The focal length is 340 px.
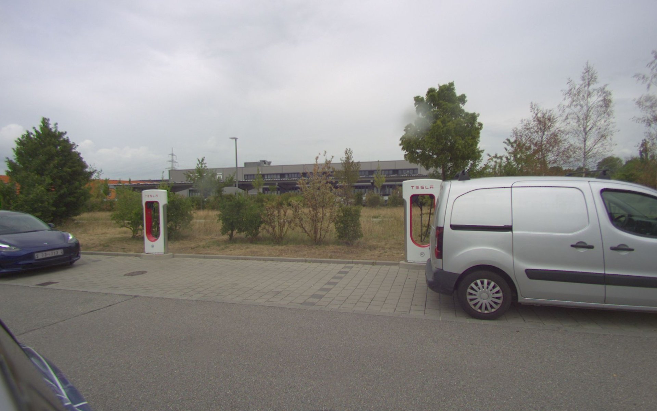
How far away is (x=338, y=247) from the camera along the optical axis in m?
9.56

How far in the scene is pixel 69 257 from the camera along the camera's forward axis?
8.34 m

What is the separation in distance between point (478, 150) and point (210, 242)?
33.0 feet

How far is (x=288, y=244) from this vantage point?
10.4 metres

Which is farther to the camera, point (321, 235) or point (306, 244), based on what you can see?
point (321, 235)

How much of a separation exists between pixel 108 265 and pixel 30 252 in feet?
5.07

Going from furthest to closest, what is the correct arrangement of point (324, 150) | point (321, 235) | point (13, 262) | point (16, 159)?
point (16, 159)
point (321, 235)
point (324, 150)
point (13, 262)

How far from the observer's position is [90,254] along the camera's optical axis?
10.1m

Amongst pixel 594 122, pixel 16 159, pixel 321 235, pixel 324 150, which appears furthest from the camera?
pixel 594 122

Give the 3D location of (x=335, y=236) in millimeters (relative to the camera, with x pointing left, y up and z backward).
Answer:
(-366, -931, -10048)

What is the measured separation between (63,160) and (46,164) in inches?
35.0

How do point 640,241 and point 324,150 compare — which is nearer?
point 640,241

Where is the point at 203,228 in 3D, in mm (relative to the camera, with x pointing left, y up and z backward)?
(4782, -957, -13602)

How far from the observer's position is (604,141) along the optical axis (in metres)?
21.5

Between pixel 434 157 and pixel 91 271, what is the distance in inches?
438

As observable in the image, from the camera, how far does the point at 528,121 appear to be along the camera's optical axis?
68.6 feet

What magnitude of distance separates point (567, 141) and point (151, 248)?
21.9 metres

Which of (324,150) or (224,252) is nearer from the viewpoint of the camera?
(224,252)

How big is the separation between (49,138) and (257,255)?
16.7m

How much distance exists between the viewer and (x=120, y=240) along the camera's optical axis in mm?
12197

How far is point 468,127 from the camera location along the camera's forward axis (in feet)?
41.8

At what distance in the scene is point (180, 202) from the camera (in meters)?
11.7

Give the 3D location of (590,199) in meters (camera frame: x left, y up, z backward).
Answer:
(-3.11, 0.05, -3.96)
